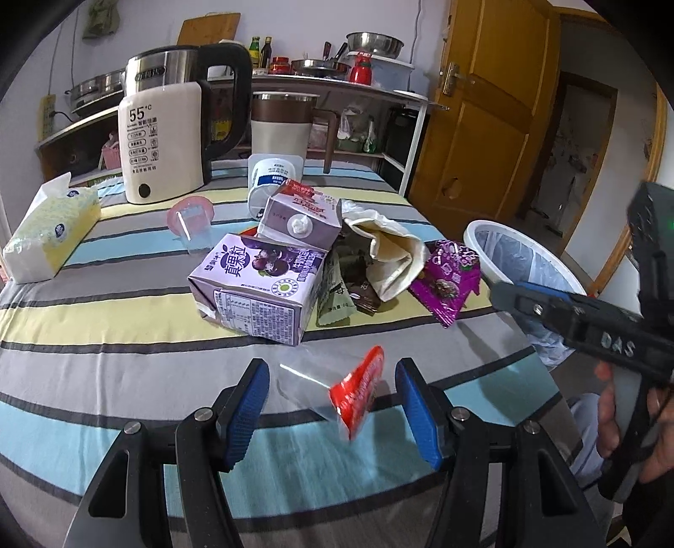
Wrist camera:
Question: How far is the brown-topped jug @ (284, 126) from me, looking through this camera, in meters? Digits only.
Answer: 0.266

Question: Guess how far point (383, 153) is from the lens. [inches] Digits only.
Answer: 46.8

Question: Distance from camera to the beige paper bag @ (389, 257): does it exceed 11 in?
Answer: Nope

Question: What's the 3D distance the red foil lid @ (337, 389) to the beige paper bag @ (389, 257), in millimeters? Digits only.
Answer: 101

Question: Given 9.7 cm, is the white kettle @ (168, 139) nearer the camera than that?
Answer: Nope

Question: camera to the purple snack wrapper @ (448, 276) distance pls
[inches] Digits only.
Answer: 7.3

